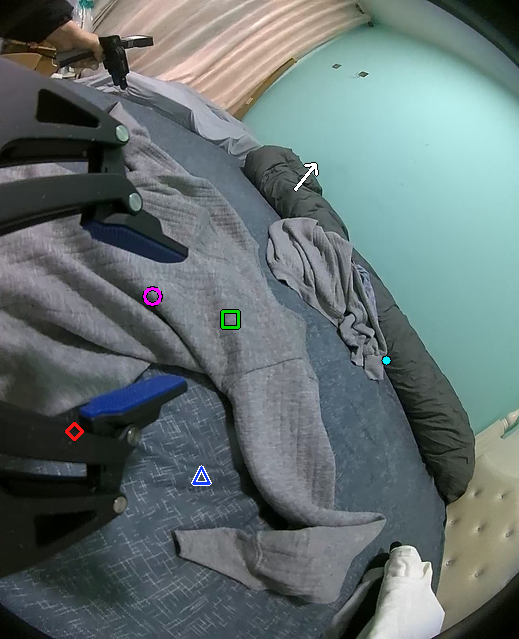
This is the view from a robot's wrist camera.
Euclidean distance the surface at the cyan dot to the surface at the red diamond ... 829 mm.
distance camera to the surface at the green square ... 287 mm.
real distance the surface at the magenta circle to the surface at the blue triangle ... 172 mm.
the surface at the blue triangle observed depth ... 180 mm.
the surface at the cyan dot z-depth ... 697 mm.
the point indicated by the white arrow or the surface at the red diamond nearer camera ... The surface at the red diamond.
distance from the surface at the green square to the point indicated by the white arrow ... 1374 mm.
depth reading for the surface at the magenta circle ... 225 mm.
